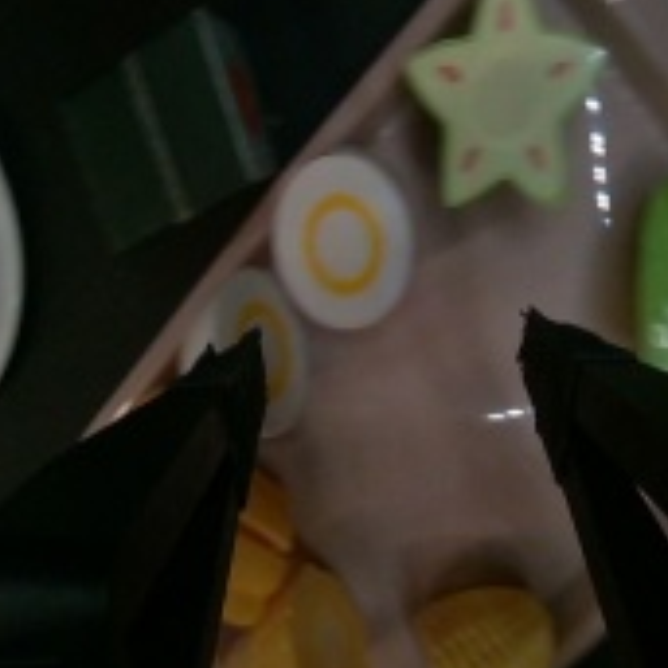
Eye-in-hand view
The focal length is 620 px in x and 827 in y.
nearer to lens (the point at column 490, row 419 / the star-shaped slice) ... the star-shaped slice
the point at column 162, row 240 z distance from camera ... 20.9 cm
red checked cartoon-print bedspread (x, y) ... red checked cartoon-print bedspread not visible
